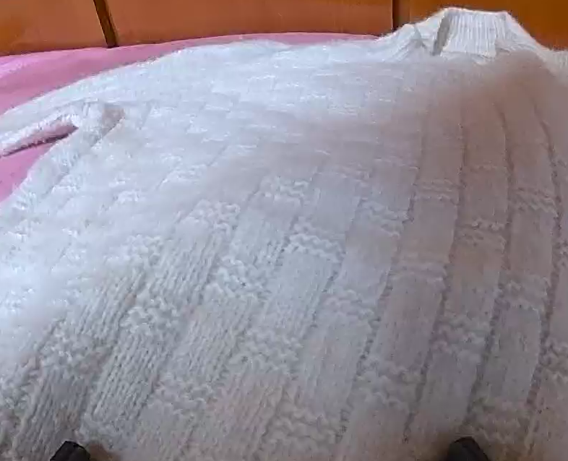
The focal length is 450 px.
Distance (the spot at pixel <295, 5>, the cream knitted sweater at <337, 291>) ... 17.6 inches
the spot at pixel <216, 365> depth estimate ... 4.7 inches
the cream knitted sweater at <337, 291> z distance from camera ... 5.3 inches
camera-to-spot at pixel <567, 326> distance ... 4.6 inches
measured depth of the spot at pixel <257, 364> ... 4.7 inches
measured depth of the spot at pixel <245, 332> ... 5.0 inches
